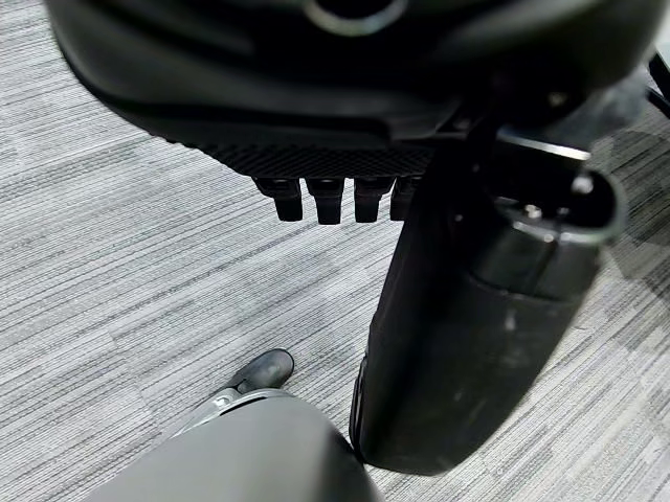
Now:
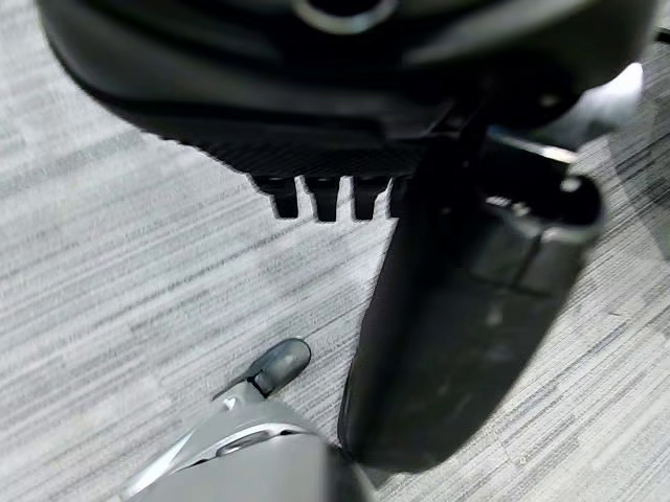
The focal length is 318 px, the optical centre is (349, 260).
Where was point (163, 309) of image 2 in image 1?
[147, 318]
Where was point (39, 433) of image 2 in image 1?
[12, 445]
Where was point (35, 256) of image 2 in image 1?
[18, 264]
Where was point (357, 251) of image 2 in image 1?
[340, 265]
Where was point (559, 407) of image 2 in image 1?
[532, 417]
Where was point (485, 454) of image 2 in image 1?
[463, 465]
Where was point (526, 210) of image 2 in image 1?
on the gripper
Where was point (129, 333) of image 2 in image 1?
[111, 342]
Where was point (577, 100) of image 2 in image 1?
on the gripper
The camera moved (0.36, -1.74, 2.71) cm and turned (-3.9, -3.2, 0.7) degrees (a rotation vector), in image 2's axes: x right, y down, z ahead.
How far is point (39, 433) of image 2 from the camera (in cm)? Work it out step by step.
In image 1: (12, 445)
Lens distortion: too large to triangulate
Depth ≈ 49.4 cm
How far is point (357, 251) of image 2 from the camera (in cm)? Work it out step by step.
In image 1: (340, 265)
Lens distortion: small
Without the rotation = (340, 265) rotated by (3.9, 3.2, -0.7) degrees = (358, 243)
Parallax in y = 243 - 251 = -8 px, too small to triangulate
Depth ≈ 63.4 cm
